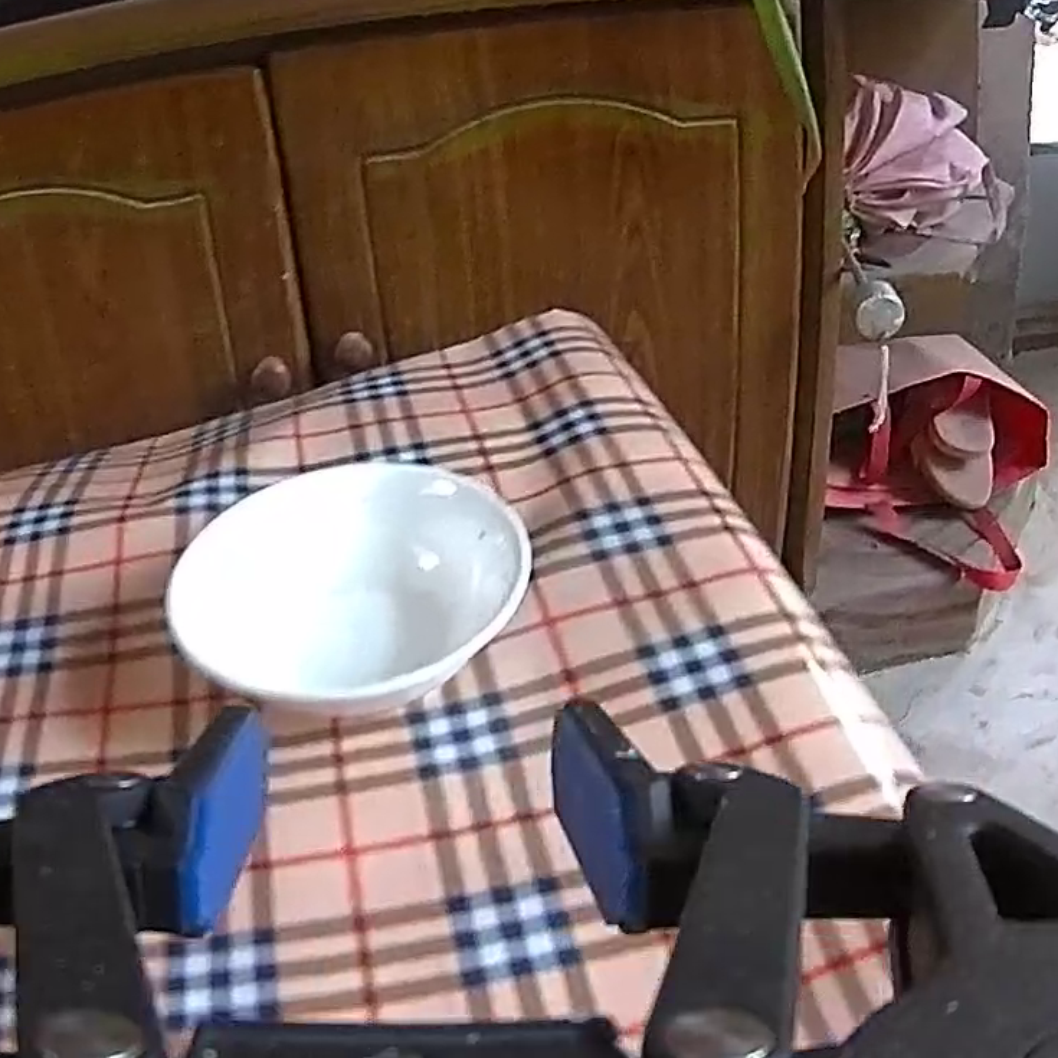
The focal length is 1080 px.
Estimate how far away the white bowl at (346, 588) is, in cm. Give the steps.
Actual size: about 15.2 cm
Opposite edges: (169, 588), (524, 588)
Size in pixels = 524 - 169 = 355 px
Depth = focal length * actual size / size in pixels = 1080 * 15.2 / 355 = 46.2 cm
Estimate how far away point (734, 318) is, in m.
0.777
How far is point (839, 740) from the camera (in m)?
0.382
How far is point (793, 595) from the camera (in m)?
0.465
